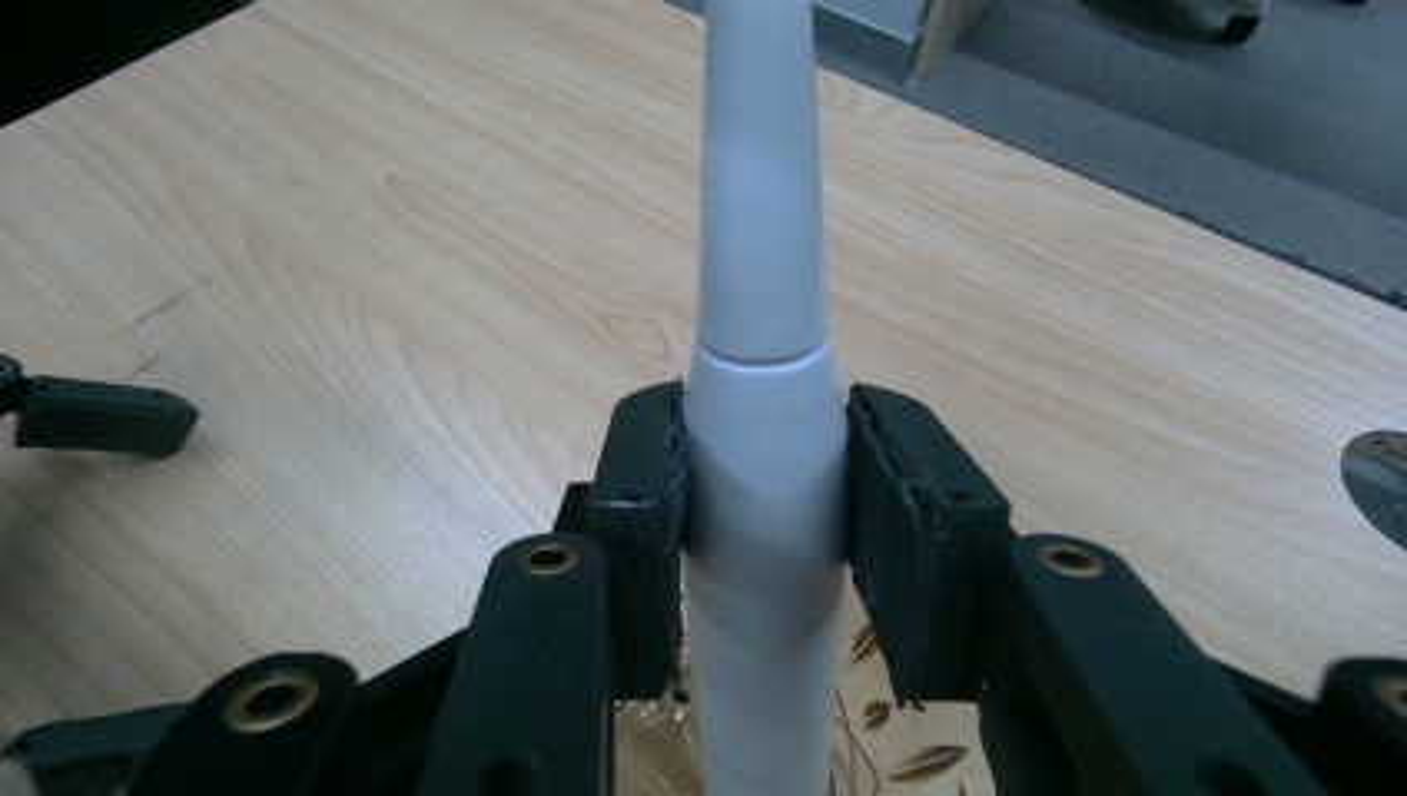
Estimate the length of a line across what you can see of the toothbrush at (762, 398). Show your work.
Physical size ≈ 1.9 cm
Opposite edges: (685, 398), (841, 398)
Size in the image = 841 − 685 = 156 px
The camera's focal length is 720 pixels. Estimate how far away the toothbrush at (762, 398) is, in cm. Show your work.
Depth = focal length × physical size / size in the image = 720 × 1.9 / 156 = 8.8 cm
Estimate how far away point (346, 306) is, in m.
0.269
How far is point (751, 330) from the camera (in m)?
0.082
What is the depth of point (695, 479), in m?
0.091
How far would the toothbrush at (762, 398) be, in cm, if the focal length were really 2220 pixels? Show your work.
Depth = focal length × physical size / size in the image = 2220 × 1.9 / 156 = 27.0 cm
